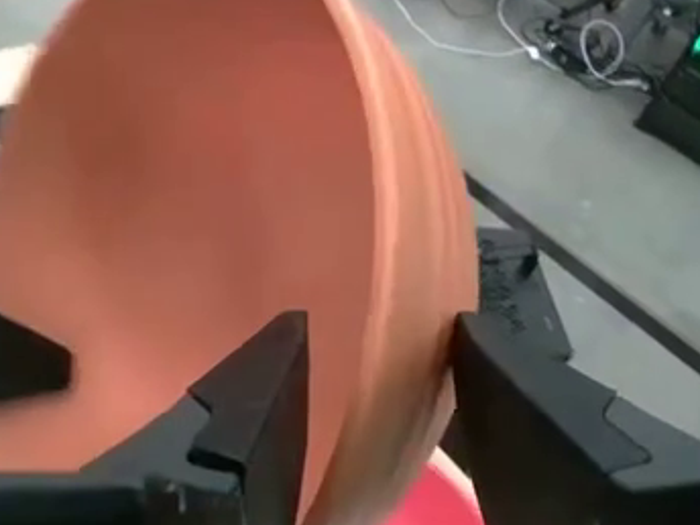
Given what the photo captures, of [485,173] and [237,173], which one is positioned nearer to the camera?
[237,173]

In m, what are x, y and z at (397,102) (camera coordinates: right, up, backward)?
(0.007, 0.025, -0.101)

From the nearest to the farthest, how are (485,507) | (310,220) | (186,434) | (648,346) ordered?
(186,434) < (485,507) < (310,220) < (648,346)

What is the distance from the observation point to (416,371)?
0.323ft

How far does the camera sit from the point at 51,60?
176mm

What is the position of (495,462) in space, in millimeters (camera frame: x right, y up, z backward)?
(19, -26, -89)

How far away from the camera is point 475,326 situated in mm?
100

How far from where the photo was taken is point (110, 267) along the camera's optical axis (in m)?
0.200

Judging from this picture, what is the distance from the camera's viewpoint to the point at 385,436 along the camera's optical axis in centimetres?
9.6

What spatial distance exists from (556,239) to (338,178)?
183.9 cm

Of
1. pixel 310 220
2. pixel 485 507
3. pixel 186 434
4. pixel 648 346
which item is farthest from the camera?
pixel 648 346

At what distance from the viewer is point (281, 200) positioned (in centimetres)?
17.3

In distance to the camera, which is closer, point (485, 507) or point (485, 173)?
point (485, 507)

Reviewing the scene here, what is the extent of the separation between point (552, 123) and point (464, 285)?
233.7 cm

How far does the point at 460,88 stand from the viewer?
7.584 feet

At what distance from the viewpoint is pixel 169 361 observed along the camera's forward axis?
189mm

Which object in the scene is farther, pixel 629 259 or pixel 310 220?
pixel 629 259

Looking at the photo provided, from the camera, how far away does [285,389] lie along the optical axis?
0.269 ft

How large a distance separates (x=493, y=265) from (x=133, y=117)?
897 mm

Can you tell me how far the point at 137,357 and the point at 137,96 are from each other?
7.6 centimetres

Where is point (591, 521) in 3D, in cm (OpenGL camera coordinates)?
(2.3, -2.5, -6.5)

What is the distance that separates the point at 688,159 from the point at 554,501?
100.61 inches

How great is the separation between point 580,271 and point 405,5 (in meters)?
1.394
